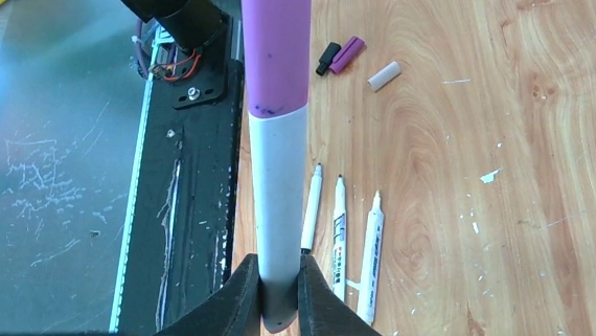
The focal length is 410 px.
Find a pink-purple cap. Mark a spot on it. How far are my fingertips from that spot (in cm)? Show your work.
Where the fingertips would meet: pixel (281, 266), depth ≈ 14.9 cm
Pink-purple cap: pixel (354, 45), depth ≈ 39.1 cm
Forward = object depth − fingertip depth = 39.1 − 14.9 = 24.2 cm
Right of the fingertips ≈ 6.0 cm
Down from the fingertips ≈ -18.1 cm
Total distance = √(forward² + right² + down²) = √(24.2² + 6.0² + (-18.1)²) = 30.8 cm
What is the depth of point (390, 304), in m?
0.315
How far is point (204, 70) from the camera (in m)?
0.461
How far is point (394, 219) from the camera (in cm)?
33.4
